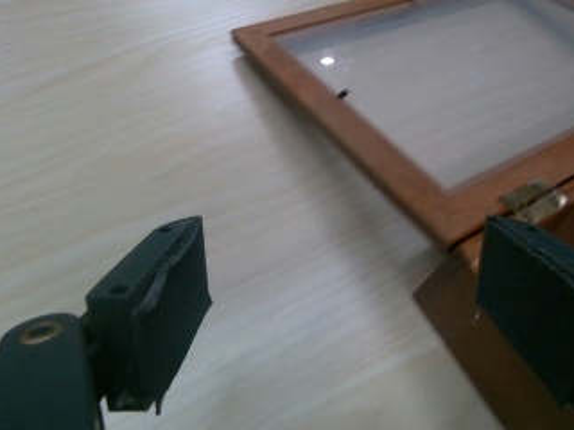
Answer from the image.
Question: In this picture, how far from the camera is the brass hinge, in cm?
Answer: 14.9 centimeters

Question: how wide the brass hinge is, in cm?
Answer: 1.5 centimeters

